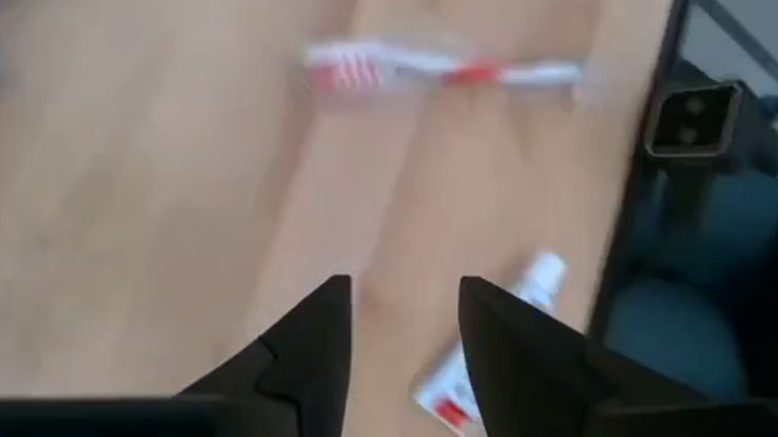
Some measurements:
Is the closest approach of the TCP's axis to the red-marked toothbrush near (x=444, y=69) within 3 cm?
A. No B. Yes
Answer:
A.
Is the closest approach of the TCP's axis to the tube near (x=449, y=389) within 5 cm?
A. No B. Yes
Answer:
A.
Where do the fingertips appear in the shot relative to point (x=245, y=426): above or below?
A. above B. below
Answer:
A.
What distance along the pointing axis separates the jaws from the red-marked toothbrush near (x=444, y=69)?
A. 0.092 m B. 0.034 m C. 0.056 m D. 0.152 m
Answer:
D.
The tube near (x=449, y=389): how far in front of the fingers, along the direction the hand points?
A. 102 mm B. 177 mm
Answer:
A.
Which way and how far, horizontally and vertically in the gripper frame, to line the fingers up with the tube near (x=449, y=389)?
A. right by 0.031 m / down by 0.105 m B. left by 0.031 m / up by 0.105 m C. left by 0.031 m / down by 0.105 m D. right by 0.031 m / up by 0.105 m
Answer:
A.
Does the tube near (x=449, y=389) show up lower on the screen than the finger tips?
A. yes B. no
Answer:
A.
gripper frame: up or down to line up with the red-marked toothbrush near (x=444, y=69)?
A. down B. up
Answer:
B.
